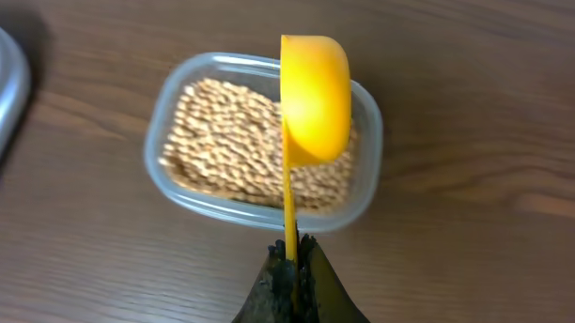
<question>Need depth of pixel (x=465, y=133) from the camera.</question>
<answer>The scene depth at pixel (x=465, y=133) is 30.4 centimeters.</answer>
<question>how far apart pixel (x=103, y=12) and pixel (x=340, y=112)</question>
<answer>The distance from pixel (x=103, y=12) to pixel (x=340, y=112) is 32.0 centimeters.</answer>
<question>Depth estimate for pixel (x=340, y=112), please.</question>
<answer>The image puts pixel (x=340, y=112) at a depth of 12.7 centimeters.</answer>
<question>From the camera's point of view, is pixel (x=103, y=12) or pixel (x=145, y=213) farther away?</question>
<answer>Looking at pixel (x=145, y=213) and pixel (x=103, y=12), the one further back is pixel (x=103, y=12).</answer>
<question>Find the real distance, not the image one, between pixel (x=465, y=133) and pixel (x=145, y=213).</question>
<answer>In the real scene, pixel (x=465, y=133) and pixel (x=145, y=213) are separated by 31.4 centimeters, point to point.</answer>
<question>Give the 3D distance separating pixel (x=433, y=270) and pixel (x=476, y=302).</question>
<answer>Straight-line distance, pixel (x=433, y=270) to pixel (x=476, y=302): 4.4 centimeters.</answer>
